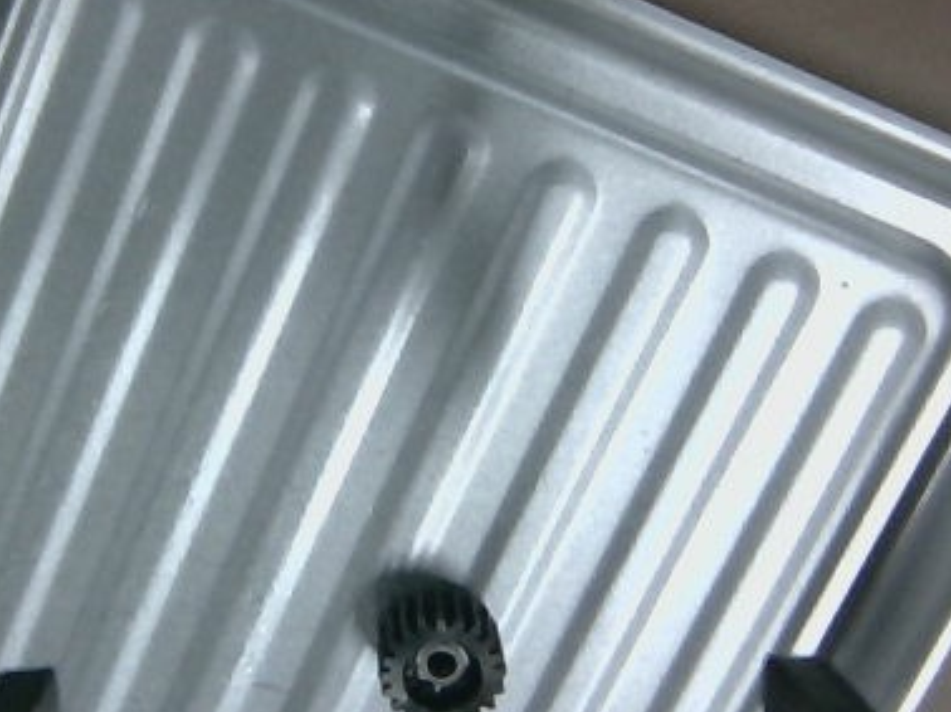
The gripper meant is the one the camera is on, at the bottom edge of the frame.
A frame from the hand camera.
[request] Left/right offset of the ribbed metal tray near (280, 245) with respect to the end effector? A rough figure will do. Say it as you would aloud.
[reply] left by two centimetres
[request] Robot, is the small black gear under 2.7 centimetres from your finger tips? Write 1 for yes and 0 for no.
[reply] 0
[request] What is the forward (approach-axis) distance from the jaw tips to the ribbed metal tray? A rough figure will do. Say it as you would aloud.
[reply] four centimetres
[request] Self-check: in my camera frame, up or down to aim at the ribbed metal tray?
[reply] up
